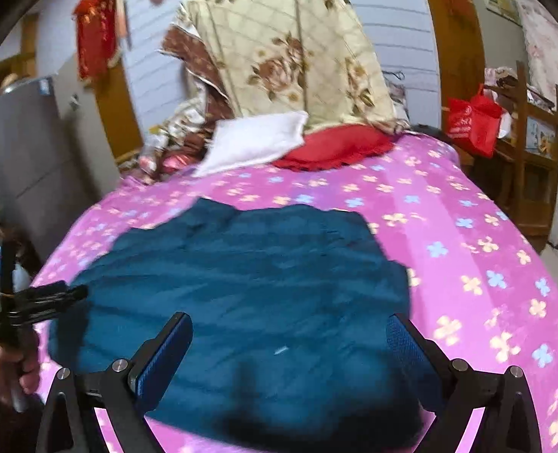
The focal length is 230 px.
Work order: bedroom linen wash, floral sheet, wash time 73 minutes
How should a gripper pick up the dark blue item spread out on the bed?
Pinch a fold of the fabric firmly and lift slowly, so that the soft material doesn't slip or drag the sheet along.
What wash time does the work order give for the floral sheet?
73 minutes
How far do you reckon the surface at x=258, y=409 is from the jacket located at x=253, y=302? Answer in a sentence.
The segment joining the surface at x=258, y=409 and the jacket located at x=253, y=302 has a length of 0.095 metres.
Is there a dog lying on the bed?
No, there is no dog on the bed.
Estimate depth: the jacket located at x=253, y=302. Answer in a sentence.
From the lens, the jacket located at x=253, y=302 is about 0.200 metres away.
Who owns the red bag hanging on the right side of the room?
The photo can't show who owns the red bag.
